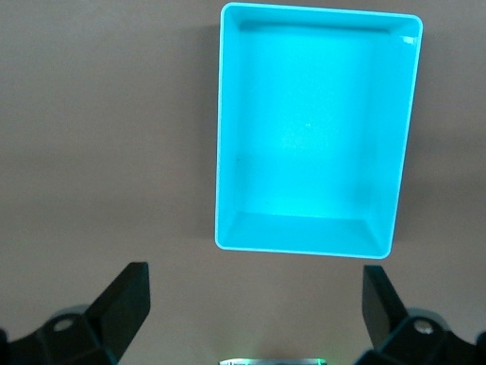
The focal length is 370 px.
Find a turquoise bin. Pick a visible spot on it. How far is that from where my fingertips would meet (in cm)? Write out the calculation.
Where the fingertips would meet: at (259, 272), depth: about 16.4 cm
Turquoise bin: at (317, 81), depth: about 53.4 cm
Forward = object depth - fingertip depth = 53.4 - 16.4 = 37.0 cm
Right of the fingertips: about 6.0 cm
Down from the fingertips: about -14.4 cm
Distance = sqrt(forward^2 + right^2 + down^2) = sqrt(37.0^2 + 6.0^2 + (-14.4)^2) = 40.2 cm
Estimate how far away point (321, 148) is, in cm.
55.5
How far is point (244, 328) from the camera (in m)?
0.628
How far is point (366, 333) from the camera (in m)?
0.626
